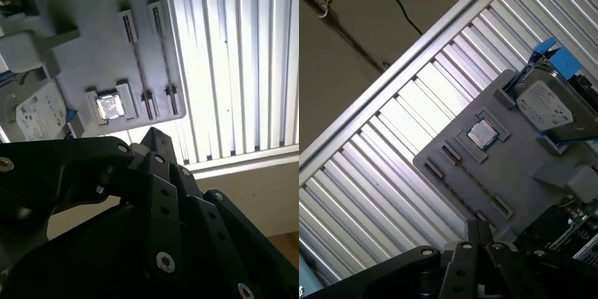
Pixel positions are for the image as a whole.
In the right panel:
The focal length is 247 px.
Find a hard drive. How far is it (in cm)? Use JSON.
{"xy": [552, 112], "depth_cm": 28.8}
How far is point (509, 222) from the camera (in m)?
0.37
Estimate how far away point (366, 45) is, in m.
1.08
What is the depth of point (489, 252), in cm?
10.9
